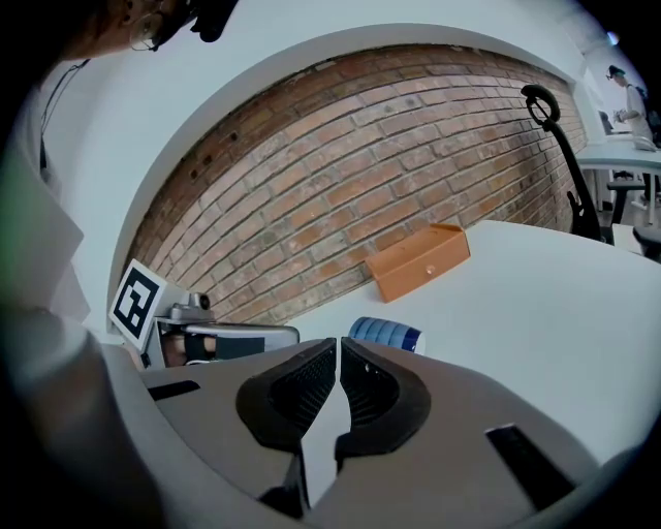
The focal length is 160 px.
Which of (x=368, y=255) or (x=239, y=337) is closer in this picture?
(x=239, y=337)

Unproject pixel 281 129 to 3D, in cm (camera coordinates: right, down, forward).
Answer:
(-15.9, -38.5, 35.7)

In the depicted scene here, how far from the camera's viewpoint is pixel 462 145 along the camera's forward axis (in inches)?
13.78

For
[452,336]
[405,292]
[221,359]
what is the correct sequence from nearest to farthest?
[221,359] → [452,336] → [405,292]

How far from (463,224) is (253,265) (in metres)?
0.704

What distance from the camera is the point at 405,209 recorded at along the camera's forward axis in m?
0.419

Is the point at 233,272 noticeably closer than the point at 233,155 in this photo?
No

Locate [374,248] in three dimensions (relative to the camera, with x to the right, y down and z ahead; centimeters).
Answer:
(11.3, -4.1, 45.4)

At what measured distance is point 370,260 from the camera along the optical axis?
429 mm

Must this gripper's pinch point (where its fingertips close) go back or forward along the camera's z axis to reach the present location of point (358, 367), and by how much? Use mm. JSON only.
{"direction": "back", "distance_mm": 28}

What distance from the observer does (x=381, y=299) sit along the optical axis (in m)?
0.376

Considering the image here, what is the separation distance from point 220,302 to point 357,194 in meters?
0.627

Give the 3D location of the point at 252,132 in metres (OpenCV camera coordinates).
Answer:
(-0.253, -0.392, 0.356)

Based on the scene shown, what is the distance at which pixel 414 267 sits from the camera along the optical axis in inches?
12.51

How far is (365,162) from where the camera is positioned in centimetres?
38.6

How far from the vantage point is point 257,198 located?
1.363 feet

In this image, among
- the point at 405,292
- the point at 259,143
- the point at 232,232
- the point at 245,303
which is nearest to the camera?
the point at 405,292

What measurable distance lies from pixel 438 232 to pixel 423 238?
0.133ft

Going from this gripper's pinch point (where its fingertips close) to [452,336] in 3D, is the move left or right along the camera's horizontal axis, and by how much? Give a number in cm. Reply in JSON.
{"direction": "right", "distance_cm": 18.3}

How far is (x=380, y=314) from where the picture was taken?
0.328 m

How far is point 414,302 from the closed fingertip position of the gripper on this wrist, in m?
0.262

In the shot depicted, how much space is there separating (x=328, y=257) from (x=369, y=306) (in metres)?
0.183

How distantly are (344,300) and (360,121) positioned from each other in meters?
0.530

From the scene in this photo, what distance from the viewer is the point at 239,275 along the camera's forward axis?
0.484m

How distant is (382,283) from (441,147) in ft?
1.508

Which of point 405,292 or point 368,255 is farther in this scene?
point 368,255

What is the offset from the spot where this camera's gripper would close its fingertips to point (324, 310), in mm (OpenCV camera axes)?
(-29, 97, 364)
